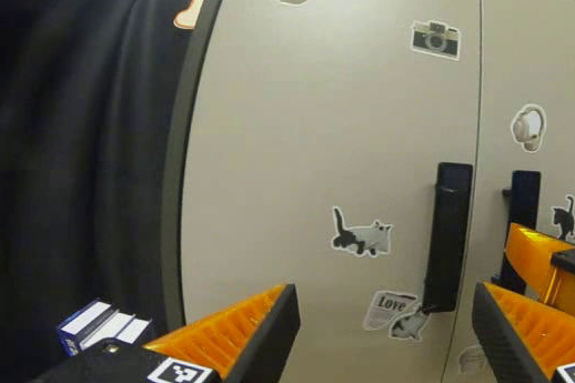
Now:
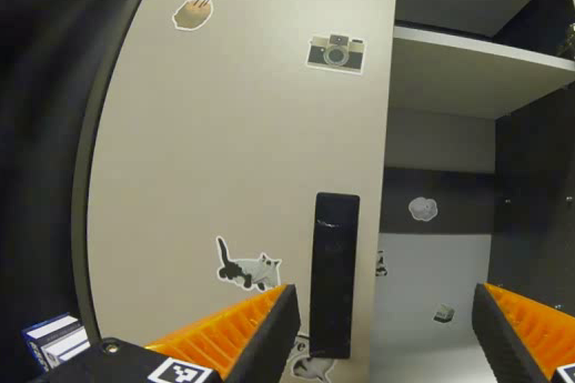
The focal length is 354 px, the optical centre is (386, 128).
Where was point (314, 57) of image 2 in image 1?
[418, 41]
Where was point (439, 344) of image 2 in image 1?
hidden
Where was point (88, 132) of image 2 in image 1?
[180, 106]
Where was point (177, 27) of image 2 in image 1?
[279, 2]
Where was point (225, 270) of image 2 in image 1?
[340, 238]
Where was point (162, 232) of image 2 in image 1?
[273, 205]
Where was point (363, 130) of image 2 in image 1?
[461, 109]
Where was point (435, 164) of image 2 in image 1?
hidden
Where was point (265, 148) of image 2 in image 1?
[379, 123]
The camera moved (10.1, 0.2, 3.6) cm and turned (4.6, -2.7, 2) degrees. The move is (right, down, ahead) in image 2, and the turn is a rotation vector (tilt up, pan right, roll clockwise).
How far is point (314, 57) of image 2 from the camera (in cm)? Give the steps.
Match in image 1: (418, 41)
Lens distortion: too large to triangulate
Depth ≈ 28.7 cm
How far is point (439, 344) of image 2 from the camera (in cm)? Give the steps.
Match in image 1: hidden, so can't triangulate
Depth ≈ 47.6 cm
